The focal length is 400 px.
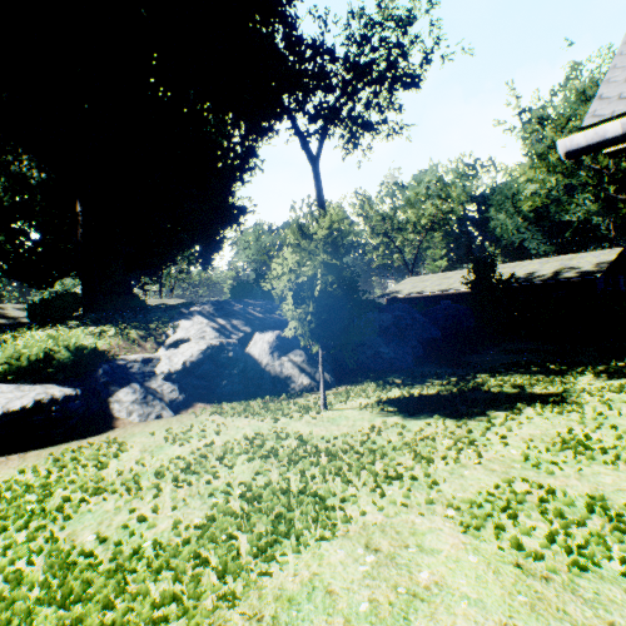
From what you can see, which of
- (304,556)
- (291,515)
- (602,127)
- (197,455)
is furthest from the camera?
(197,455)

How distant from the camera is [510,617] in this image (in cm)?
303

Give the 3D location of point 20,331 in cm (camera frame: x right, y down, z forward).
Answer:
(-1106, 65, 1496)

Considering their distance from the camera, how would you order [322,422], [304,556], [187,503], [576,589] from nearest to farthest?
[576,589] < [304,556] < [187,503] < [322,422]

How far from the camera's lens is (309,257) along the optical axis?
9.66 meters

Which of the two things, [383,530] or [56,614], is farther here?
[383,530]

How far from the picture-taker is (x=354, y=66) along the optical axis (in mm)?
22999

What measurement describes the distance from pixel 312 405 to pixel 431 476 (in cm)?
500

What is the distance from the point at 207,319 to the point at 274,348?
256cm

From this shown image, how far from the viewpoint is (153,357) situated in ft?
38.0

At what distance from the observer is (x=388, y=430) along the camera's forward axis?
7.84 metres

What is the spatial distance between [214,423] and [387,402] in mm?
4123

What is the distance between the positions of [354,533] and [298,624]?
135 cm

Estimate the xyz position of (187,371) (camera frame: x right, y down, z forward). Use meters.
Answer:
(-3.53, 1.59, 11.24)

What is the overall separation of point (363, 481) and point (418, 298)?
38340 mm

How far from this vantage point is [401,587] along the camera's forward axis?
332 centimetres

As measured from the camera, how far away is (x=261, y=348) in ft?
41.0

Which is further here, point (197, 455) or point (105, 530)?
point (197, 455)

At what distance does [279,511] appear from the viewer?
4.79 meters

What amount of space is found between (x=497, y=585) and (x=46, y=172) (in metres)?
33.0

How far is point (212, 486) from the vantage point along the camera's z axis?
5.78m

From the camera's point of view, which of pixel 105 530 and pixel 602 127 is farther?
pixel 105 530

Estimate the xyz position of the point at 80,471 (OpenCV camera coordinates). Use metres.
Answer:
(-3.83, 2.58, 6.71)
